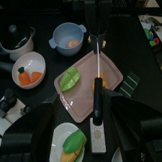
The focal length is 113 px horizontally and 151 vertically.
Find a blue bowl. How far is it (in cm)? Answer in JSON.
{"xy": [69, 37], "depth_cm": 47.3}
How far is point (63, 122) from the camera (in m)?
0.33
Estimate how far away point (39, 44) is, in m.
0.47
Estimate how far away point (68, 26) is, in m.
0.46
